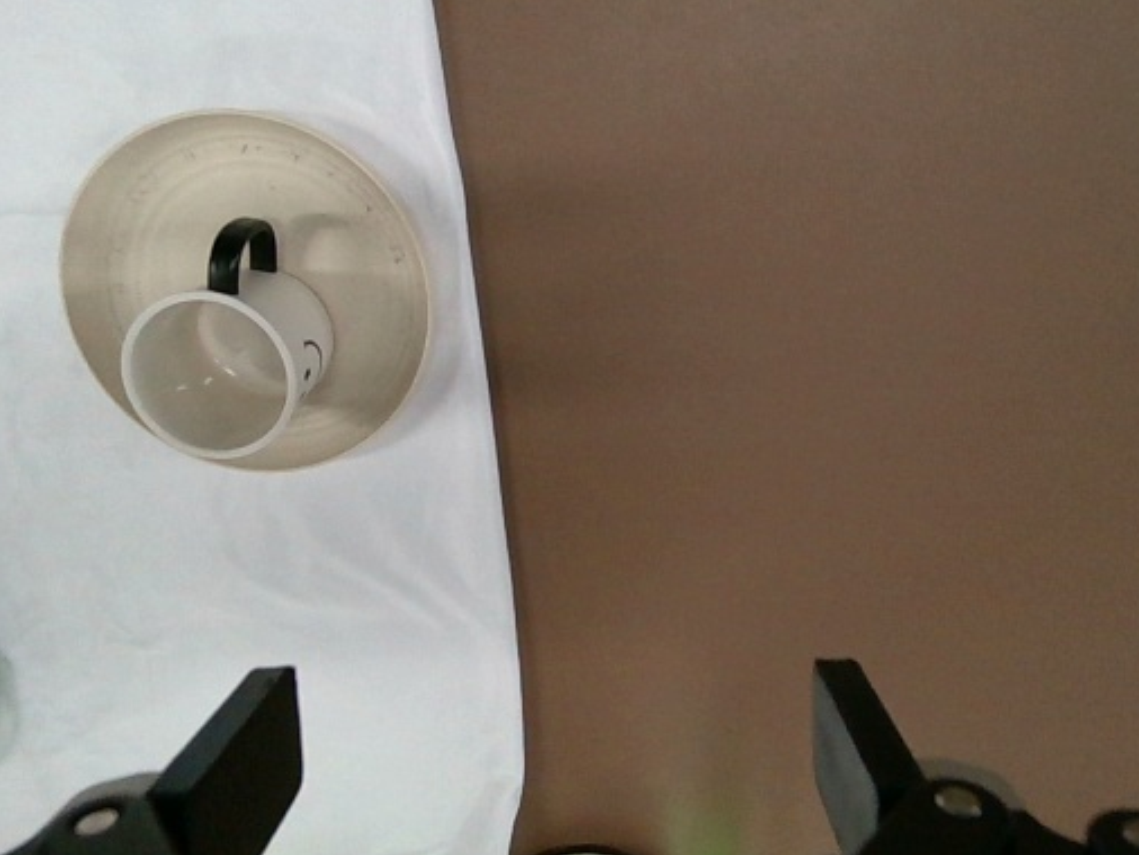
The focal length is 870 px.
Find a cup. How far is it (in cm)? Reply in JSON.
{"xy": [221, 358], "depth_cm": 55.9}
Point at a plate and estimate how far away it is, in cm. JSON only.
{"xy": [208, 167], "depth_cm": 52.1}
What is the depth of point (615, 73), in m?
0.514
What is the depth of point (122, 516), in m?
0.598
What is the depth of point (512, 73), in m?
0.515
